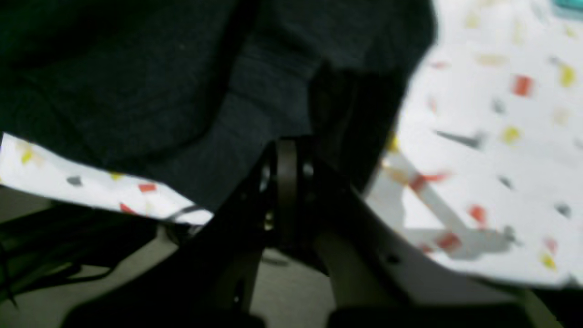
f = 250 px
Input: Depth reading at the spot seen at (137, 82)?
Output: 12.4 centimetres
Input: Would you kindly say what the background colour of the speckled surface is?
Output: The speckled surface has a white background.
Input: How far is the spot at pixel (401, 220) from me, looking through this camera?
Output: 12.7 centimetres
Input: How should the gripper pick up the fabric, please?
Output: Pinch a raised fold gently.
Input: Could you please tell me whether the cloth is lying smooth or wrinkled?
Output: The cloth is wrinkled, with visible folds.
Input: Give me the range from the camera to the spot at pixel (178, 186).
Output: 12.9 centimetres
